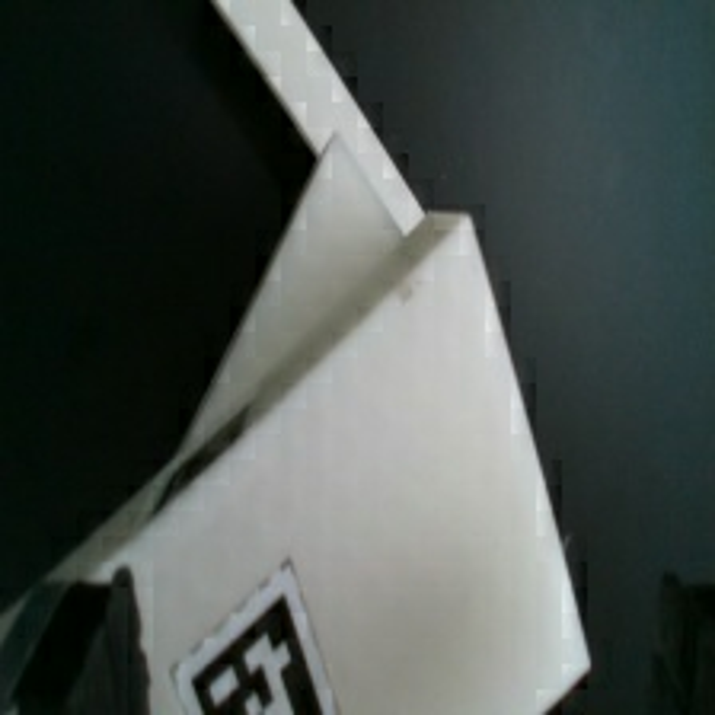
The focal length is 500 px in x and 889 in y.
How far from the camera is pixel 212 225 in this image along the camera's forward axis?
0.247m

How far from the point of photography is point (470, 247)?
9.4cm

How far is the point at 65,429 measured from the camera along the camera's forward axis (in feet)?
0.809

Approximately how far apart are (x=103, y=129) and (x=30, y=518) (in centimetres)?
11.3

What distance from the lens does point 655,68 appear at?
0.877ft

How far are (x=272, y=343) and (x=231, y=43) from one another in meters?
0.152

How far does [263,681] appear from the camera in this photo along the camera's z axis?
0.316 ft

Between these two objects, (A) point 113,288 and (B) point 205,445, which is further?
(A) point 113,288

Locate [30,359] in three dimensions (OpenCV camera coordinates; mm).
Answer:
(-159, 2, 241)

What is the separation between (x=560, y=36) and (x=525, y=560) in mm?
209

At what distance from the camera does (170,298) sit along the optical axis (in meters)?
0.247

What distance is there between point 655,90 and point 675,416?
102mm

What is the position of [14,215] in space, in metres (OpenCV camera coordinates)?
(-0.163, -0.036, 0.236)

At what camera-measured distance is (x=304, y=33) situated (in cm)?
21.5

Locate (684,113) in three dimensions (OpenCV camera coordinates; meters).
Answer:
(0.173, -0.072, 0.271)

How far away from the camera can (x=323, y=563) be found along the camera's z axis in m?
0.096

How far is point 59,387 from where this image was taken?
244 millimetres

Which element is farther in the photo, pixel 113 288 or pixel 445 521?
pixel 113 288

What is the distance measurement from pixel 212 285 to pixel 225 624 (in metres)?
0.169

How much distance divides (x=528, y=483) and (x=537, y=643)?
0.74 inches
